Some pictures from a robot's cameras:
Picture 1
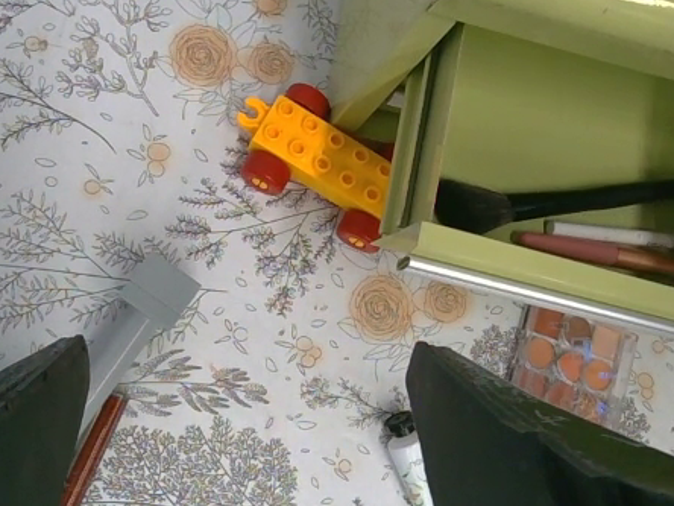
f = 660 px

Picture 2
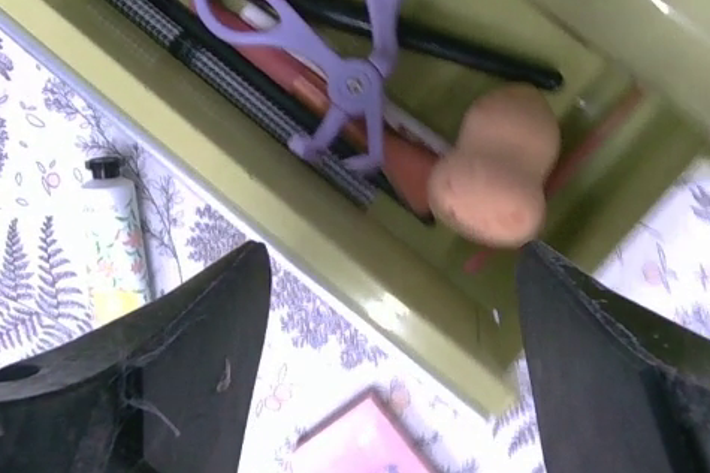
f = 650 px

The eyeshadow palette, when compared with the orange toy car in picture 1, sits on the right.
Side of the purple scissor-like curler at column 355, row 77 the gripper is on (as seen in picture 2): right
